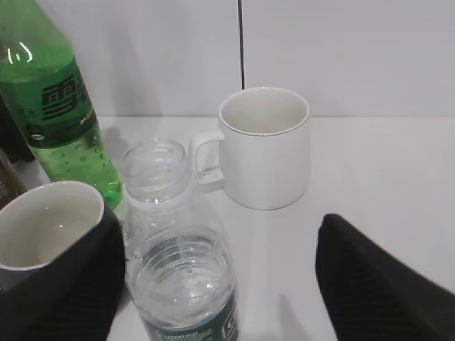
Is the cup at (262, 136) found on the right side of the jaws from the camera's view? Return a boolean. True
How far is the cup at (262, 136) from me, looking through this camera? [centimetres] A rough figure will do. 30
